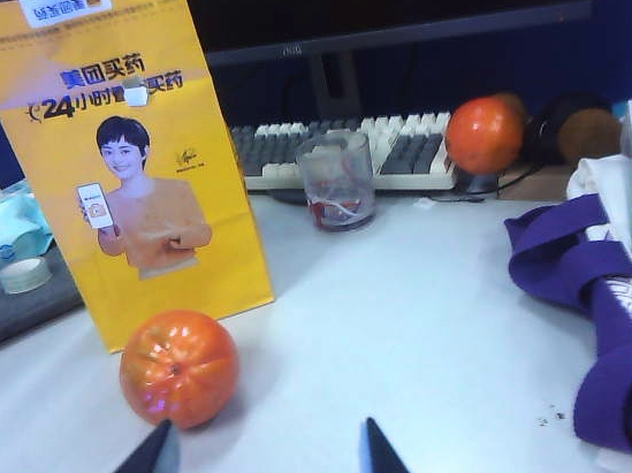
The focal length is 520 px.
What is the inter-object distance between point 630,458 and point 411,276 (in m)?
0.222

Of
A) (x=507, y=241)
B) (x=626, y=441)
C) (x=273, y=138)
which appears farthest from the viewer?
(x=273, y=138)

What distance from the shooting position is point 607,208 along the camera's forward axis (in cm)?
37.5

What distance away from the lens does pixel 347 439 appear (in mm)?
334

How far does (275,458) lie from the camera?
1.091 ft

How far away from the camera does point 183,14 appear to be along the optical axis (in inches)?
14.38

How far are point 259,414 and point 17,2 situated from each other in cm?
31.6

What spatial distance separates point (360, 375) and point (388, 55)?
46.7 cm

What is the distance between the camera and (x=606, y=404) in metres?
0.274

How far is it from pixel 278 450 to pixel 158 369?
0.300 ft

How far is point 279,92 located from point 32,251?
41.6 cm

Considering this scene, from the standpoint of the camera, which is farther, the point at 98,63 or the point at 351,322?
the point at 351,322

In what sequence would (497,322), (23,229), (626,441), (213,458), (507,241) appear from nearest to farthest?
(626,441), (213,458), (497,322), (507,241), (23,229)

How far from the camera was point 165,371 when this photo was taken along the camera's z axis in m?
0.329

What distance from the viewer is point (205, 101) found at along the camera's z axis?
0.391m

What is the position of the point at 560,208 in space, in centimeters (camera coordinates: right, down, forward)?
(18.5, -2.1, 39.8)

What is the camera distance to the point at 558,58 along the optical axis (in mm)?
618

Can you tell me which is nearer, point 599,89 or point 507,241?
point 507,241

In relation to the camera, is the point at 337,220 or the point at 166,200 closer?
the point at 166,200

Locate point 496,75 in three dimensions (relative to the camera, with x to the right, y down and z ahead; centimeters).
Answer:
(22.7, -20.3, 65.5)

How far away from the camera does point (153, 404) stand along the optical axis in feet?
1.080

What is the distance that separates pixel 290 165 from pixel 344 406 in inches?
14.68

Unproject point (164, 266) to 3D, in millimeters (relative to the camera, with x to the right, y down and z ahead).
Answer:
(-126, 25, 435)
